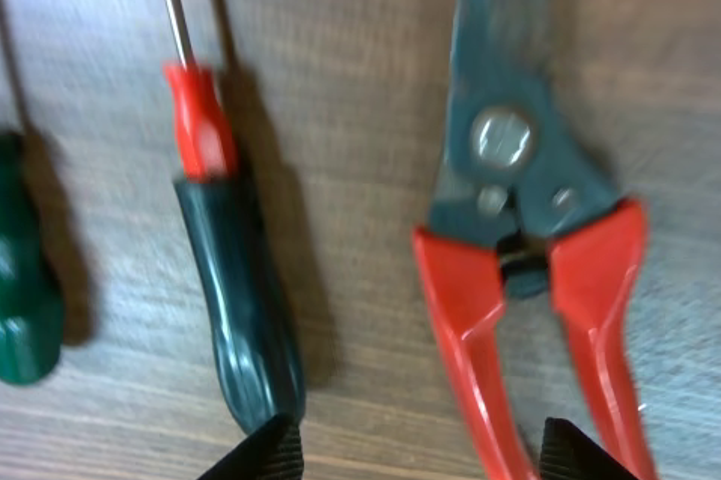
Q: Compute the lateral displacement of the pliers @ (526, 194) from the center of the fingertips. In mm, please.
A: Right 22 millimetres
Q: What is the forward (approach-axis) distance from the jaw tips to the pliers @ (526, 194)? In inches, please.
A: 1.1 inches
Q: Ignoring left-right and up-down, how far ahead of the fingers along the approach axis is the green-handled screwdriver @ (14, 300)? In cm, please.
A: 3.9 centimetres
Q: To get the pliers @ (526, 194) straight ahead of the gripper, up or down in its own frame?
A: Up
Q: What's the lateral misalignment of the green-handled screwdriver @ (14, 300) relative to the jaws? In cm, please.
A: Left 10.8 centimetres
